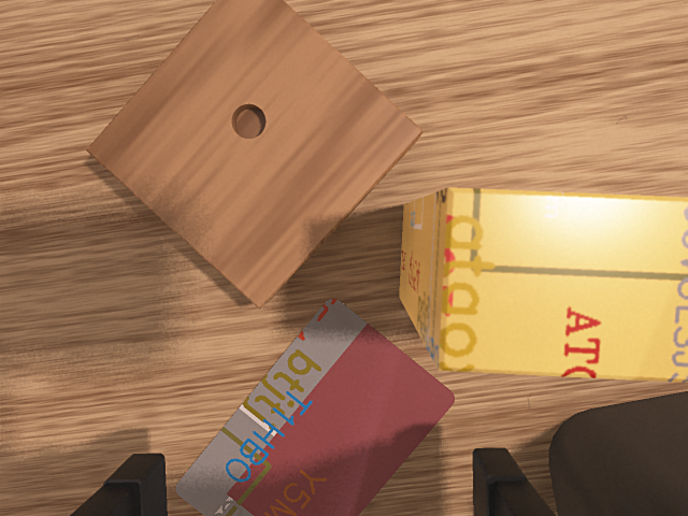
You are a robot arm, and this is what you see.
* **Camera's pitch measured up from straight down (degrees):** 4
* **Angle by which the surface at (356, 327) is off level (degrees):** 0
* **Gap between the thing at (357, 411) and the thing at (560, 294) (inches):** 0.5
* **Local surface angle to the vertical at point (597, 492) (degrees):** 0
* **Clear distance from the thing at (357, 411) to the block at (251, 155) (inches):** 0.5
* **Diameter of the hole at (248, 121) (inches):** 0.4
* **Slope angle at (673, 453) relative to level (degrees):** 90
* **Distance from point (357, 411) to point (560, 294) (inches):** 4.3
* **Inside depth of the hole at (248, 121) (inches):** 0.2
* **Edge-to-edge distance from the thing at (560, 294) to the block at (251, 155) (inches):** 0.4
